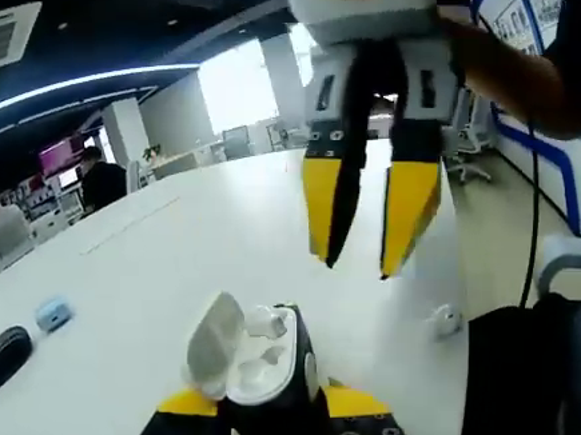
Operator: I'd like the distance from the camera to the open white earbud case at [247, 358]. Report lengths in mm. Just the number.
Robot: 90
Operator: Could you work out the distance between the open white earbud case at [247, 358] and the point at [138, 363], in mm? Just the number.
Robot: 117
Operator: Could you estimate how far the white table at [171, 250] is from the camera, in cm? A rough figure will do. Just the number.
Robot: 33
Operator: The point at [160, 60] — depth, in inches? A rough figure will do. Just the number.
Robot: 165
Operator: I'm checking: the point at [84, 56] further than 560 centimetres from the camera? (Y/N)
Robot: N
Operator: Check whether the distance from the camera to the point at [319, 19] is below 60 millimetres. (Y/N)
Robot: N
